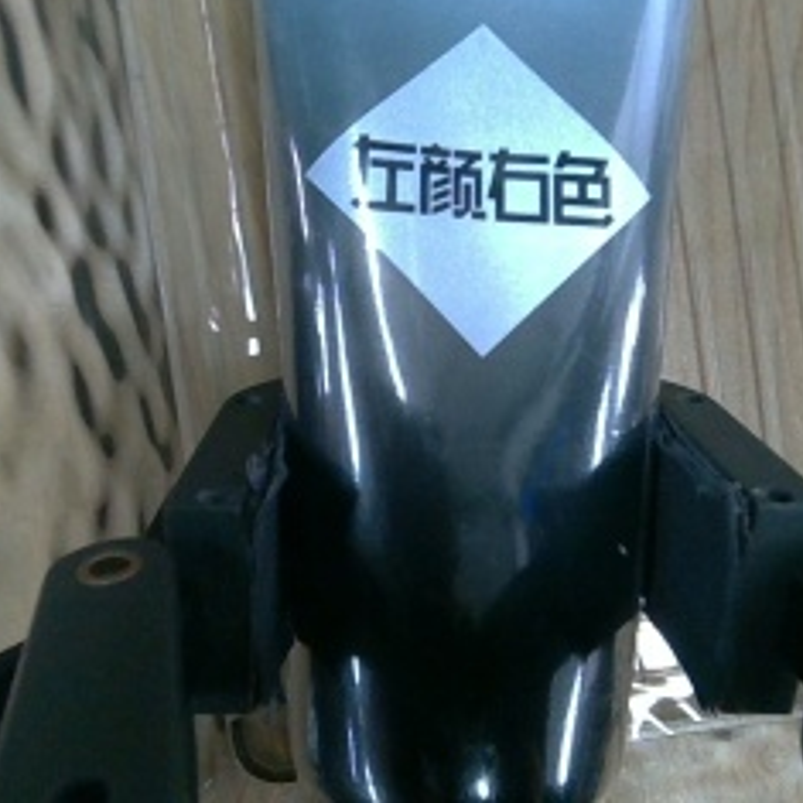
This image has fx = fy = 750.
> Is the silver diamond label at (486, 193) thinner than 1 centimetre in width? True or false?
false
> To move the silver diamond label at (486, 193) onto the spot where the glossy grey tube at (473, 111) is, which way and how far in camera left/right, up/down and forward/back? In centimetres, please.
left by 0.1 centimetres / up by 0.8 centimetres / back by 0.0 centimetres
